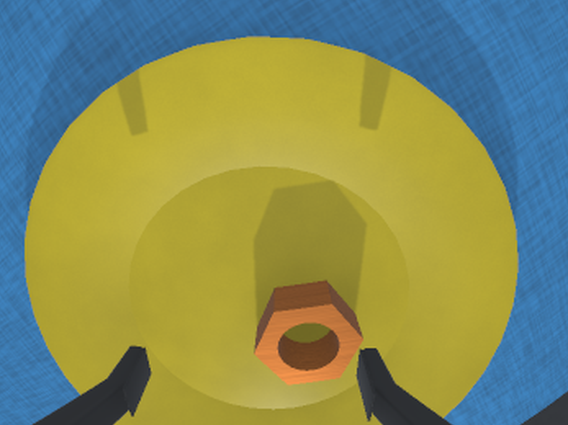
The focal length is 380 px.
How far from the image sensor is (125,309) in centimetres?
16.4

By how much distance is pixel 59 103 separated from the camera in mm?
142

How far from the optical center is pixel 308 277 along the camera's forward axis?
160mm

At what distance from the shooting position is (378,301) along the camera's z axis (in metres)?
0.16

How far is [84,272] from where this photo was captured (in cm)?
15.2

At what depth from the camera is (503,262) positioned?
0.472 feet

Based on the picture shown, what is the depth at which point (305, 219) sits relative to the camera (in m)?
0.15

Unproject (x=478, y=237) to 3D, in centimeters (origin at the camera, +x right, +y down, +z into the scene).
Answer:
(8.1, 1.2, 14.4)

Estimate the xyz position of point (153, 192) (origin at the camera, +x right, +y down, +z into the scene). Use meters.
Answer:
(-0.052, -0.008, 0.147)

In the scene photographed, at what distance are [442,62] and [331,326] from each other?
11.5cm

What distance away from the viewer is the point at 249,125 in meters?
0.14

